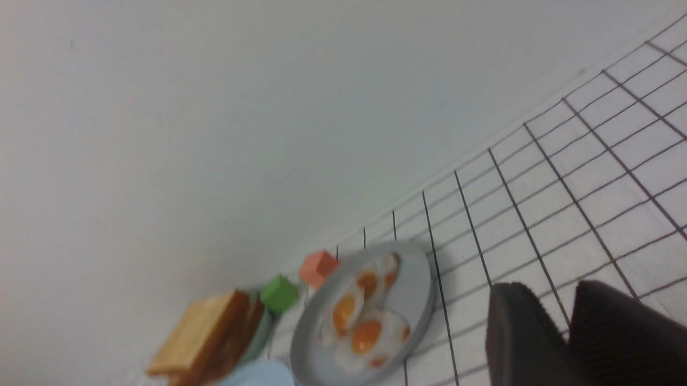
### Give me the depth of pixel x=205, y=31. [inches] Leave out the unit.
20.6

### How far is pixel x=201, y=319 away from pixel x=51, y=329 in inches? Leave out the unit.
13.4

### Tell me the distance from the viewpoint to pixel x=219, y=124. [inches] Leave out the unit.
23.0

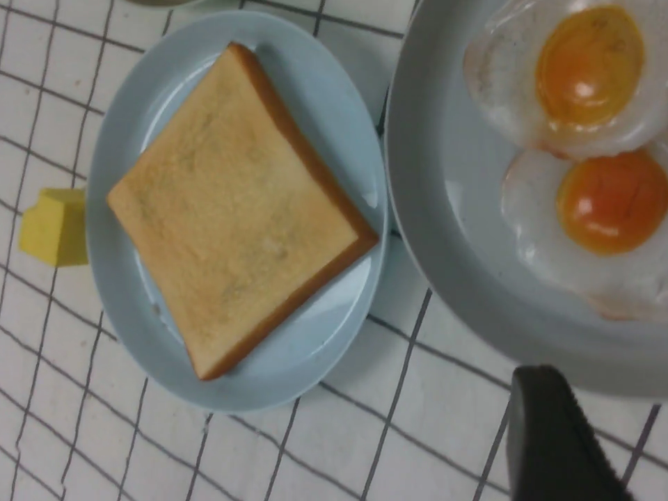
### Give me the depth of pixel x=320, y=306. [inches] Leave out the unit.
11.8

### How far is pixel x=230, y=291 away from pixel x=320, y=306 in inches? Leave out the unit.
1.8

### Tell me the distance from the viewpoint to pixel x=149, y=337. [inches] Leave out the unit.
13.8

